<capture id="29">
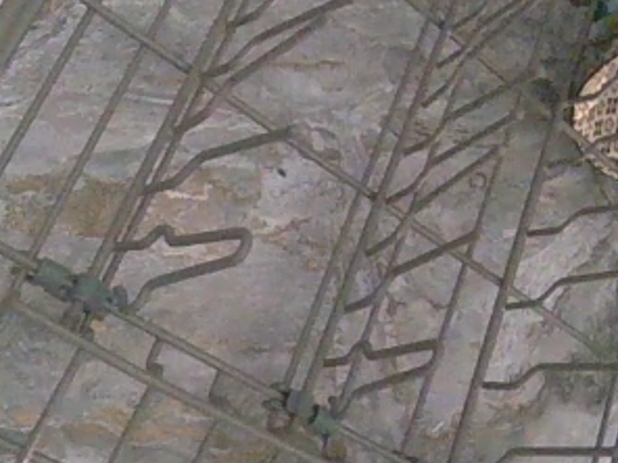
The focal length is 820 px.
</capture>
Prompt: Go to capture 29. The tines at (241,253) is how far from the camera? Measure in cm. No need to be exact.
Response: Roughly 39 centimeters.

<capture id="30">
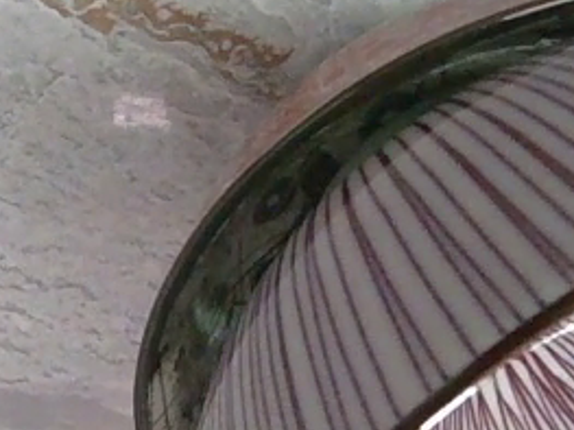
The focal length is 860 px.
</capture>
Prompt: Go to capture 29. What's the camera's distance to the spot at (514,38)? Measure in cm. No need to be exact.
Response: The spot at (514,38) sits about 52 centimeters away.

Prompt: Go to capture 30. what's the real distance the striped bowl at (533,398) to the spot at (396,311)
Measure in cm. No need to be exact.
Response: It's about 8 centimeters.

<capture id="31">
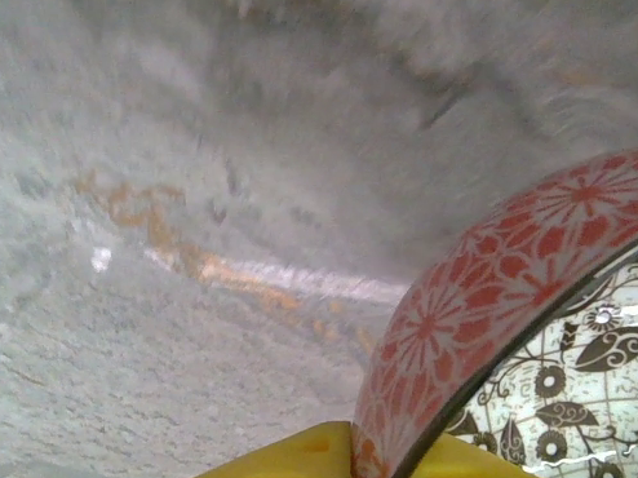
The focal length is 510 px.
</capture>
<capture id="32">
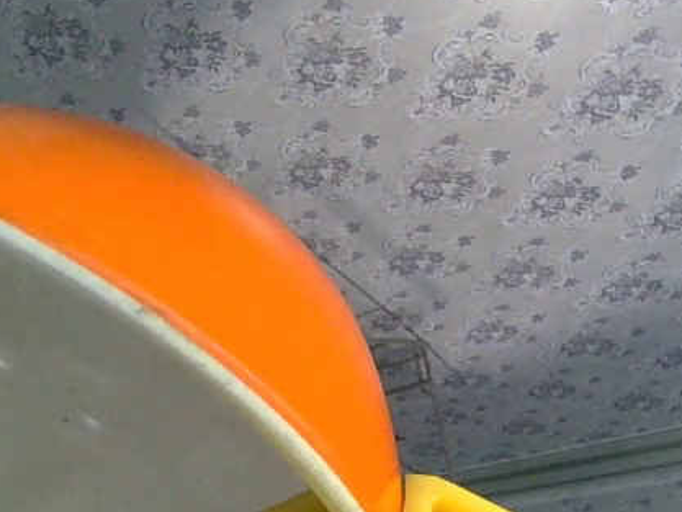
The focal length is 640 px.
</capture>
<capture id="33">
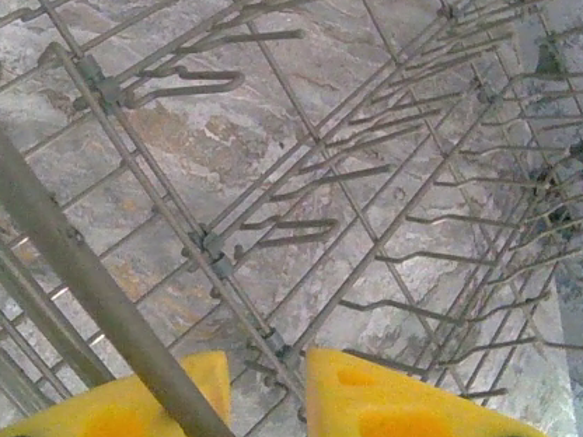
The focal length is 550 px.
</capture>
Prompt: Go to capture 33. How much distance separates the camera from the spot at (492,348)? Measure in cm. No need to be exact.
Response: Approximately 53 centimeters.

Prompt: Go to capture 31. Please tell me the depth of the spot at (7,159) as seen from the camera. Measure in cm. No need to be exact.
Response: Its depth is about 14 centimeters.

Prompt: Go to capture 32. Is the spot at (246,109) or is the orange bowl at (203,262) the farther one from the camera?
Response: The spot at (246,109).

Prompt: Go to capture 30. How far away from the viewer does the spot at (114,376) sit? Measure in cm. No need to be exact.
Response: Roughly 19 centimeters from the viewpoint.

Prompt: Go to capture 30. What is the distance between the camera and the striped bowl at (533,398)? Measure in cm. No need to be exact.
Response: Around 14 centimeters.

